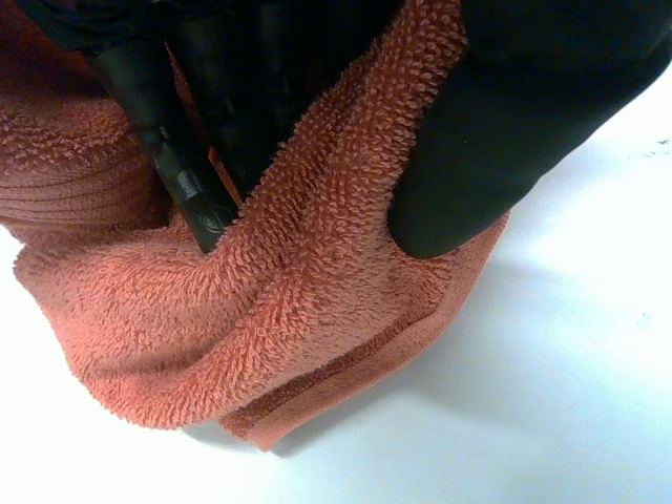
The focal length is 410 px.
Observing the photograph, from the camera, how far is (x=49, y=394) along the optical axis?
249 millimetres

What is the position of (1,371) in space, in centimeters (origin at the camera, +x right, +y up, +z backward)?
(-22.5, -7.8, -27.4)

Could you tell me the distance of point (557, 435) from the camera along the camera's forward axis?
0.162 metres

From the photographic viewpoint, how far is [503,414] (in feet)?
0.559

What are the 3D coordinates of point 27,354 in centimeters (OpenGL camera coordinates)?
(-20.6, -6.6, -27.2)

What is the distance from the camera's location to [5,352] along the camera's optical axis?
0.281m

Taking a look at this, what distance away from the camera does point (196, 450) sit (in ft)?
0.658

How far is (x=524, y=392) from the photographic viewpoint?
0.564 feet

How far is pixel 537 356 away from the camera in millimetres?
176

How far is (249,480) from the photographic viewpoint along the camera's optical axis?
0.615ft

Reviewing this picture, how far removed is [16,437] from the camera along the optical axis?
0.241 m

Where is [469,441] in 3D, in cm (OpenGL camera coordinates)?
(5.5, -7.7, -16.9)
